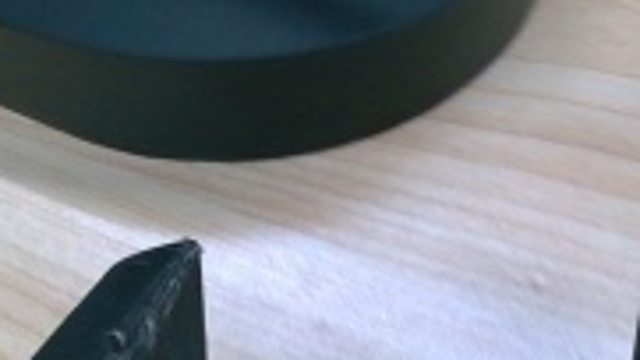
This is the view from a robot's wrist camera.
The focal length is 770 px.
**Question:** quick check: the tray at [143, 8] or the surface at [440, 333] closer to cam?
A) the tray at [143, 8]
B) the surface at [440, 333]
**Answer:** B) the surface at [440, 333]

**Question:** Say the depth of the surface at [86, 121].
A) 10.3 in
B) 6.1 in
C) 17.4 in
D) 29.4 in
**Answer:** B) 6.1 in

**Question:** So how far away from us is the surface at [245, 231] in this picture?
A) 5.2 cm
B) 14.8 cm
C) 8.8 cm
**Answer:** B) 14.8 cm

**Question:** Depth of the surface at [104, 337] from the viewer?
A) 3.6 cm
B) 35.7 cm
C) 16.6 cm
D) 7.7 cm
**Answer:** D) 7.7 cm

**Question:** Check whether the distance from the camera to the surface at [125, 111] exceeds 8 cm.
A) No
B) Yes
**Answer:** B) Yes

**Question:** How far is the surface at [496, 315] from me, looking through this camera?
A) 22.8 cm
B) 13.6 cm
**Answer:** B) 13.6 cm

